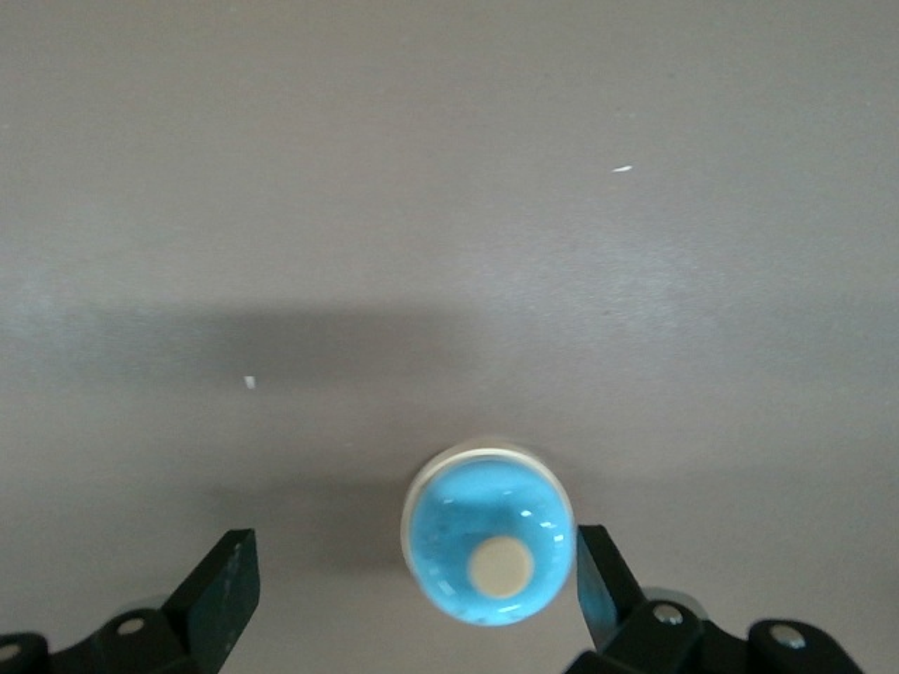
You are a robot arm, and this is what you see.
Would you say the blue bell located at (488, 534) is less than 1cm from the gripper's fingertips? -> No
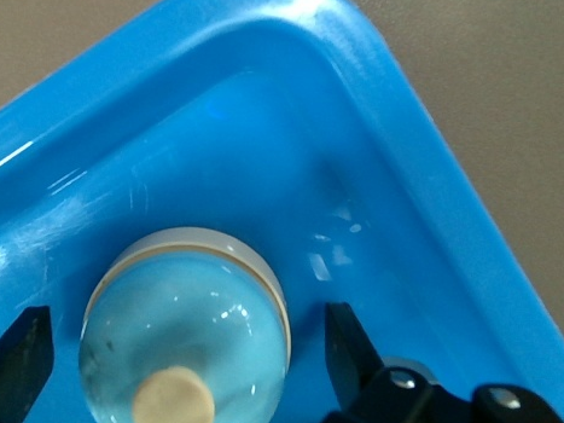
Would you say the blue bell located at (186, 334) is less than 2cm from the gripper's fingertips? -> No
